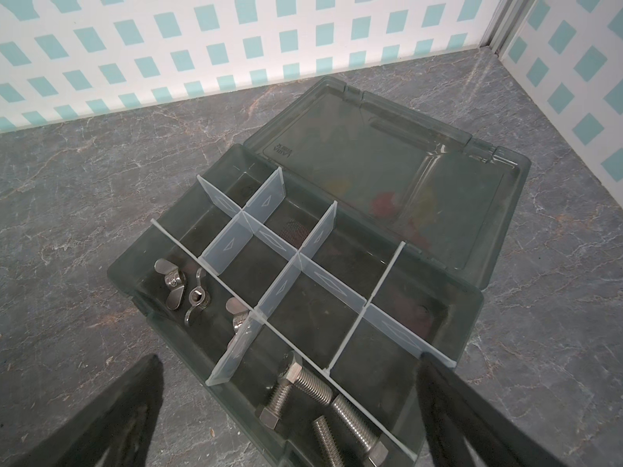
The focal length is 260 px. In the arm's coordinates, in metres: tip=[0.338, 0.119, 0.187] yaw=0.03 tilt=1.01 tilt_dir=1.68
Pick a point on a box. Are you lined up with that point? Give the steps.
Box: at (466, 315)
Spot straight below the gripper: (306, 382)
Gap right in the picture ≈ 0.141 m
Gap up in the picture ≈ 0.046 m
Picture right, in the arm's axes = (cos(yaw), sin(yaw)) = (cos(0.03), sin(0.03)) = (1.000, 0.030)
Picture up, in the arm's axes = (-sin(yaw), cos(yaw)) = (-0.030, 1.000)
Move = gap right * picture right + gap up * picture up = 0.141 * (1.000, 0.030) + 0.046 * (-0.030, 1.000) = (0.140, 0.050) m
Target = tip + move = (0.338, 0.119) + (0.140, 0.050) = (0.478, 0.169) m
Distance to move = sqrt(0.140^2 + 0.050^2) = 0.149 m
Lined up (within 0.02 m)? 0.149 >= 0.02, so no
